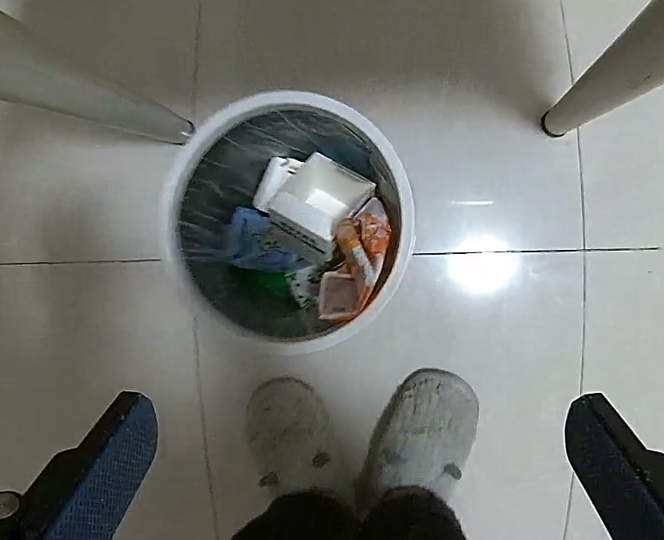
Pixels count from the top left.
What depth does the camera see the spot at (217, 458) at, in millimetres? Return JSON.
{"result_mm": 750}
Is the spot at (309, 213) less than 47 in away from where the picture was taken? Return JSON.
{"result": true}
